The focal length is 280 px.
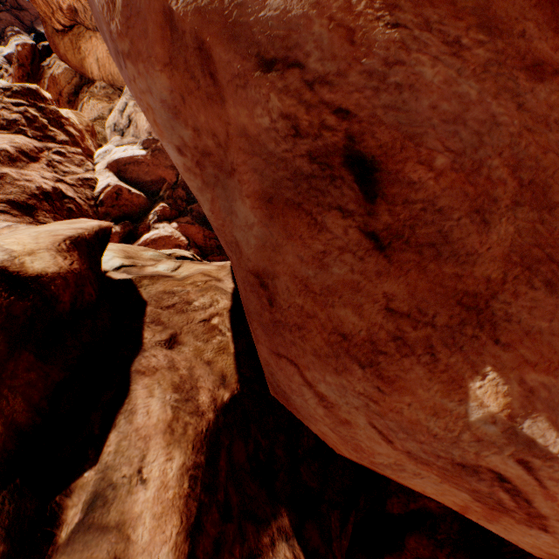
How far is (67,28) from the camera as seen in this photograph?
30812 millimetres

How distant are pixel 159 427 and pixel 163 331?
2523mm

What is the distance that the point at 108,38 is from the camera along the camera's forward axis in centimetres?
429

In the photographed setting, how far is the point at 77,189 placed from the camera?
19.5 metres

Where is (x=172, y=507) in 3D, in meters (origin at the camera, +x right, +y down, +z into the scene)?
(-1.57, 3.34, 4.11)

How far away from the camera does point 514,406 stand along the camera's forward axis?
2566 mm

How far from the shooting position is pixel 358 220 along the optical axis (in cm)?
304

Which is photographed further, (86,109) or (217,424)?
(86,109)

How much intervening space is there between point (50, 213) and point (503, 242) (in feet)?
73.4

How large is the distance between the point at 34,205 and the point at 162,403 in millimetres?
18667

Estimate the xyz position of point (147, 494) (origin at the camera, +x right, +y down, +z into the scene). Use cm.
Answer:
(-193, 314, 408)

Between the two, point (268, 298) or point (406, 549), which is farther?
point (406, 549)

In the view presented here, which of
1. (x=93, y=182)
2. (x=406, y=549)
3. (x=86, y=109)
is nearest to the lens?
(x=406, y=549)

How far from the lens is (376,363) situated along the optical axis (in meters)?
3.19

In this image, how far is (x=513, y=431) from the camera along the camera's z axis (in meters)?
2.60

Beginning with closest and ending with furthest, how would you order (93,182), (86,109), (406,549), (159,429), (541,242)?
1. (541,242)
2. (159,429)
3. (406,549)
4. (93,182)
5. (86,109)

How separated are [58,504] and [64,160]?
2413cm

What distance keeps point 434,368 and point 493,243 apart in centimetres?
132

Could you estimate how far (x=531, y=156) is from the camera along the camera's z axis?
246 centimetres

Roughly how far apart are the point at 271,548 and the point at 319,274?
5.63 metres

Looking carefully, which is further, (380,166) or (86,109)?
(86,109)

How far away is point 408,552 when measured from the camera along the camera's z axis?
8180 mm

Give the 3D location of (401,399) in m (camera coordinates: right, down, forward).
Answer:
(1.35, 1.33, 3.11)
